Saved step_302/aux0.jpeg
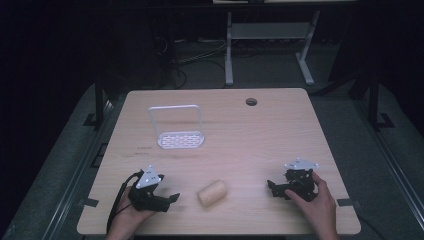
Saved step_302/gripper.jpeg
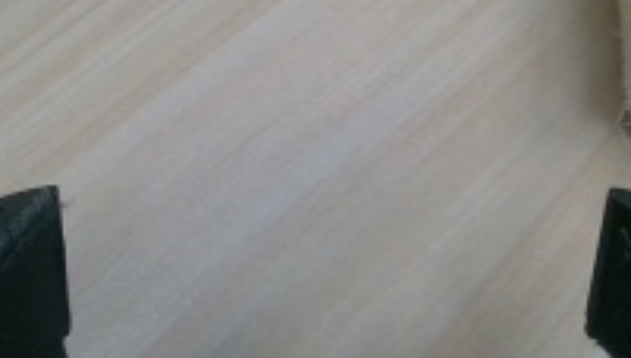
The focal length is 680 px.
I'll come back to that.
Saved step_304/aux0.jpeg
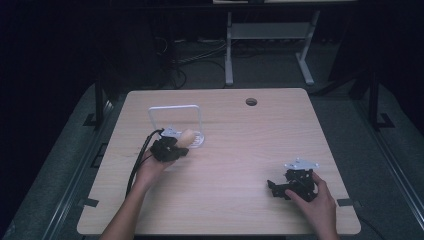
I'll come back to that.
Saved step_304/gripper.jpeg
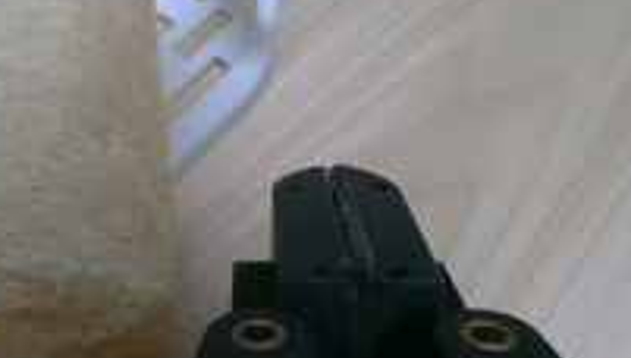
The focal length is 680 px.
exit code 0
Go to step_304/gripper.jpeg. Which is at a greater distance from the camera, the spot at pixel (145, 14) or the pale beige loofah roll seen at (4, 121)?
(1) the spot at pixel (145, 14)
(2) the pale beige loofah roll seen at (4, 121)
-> 1
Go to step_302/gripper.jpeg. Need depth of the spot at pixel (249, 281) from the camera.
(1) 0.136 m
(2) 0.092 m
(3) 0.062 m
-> 1
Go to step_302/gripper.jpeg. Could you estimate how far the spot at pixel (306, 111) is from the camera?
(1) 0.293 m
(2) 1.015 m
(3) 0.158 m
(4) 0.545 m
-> 3
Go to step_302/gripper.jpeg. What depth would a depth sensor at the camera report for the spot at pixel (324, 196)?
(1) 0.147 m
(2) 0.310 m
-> 1
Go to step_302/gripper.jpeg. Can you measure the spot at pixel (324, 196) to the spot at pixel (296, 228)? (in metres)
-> 0.010 m
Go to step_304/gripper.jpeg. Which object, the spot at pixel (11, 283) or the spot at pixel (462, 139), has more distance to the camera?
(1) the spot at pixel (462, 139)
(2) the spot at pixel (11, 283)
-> 1
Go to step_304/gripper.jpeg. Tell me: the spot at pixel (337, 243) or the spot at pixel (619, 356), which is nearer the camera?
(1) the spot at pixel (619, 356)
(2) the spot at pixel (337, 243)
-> 2
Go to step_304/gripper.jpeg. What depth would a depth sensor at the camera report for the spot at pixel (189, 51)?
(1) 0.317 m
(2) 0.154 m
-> 2
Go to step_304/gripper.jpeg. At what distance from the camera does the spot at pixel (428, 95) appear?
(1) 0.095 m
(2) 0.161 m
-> 2
